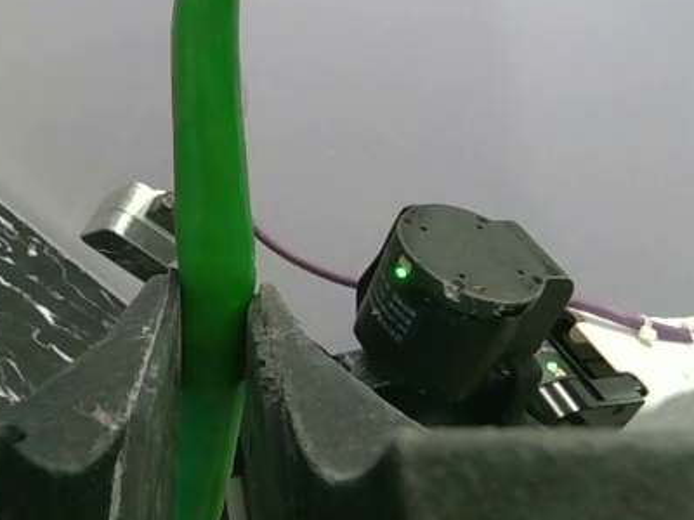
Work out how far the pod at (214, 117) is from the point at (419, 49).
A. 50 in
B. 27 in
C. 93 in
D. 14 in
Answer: B.
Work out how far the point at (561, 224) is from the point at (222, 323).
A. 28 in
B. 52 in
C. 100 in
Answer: A.
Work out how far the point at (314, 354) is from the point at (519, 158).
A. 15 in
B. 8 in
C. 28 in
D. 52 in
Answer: C.
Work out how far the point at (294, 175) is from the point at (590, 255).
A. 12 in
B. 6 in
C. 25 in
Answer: A.
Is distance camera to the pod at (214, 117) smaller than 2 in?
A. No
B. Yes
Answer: A.
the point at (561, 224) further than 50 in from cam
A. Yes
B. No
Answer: B.
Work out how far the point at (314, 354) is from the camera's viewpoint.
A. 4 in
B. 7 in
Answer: A.
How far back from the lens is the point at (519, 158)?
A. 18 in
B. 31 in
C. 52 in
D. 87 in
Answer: B.
